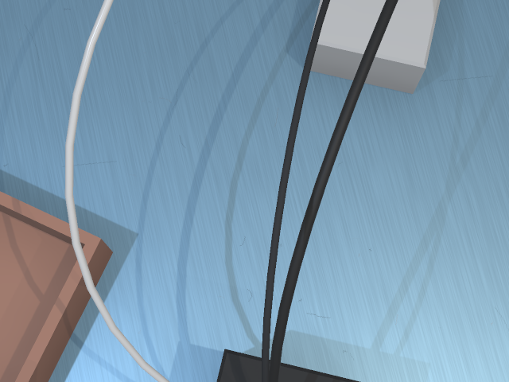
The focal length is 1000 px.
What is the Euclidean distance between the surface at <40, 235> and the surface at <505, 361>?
12.9 in
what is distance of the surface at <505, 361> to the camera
26.3 in
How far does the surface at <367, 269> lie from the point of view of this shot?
26.9 in
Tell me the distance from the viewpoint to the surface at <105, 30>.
28.3 in
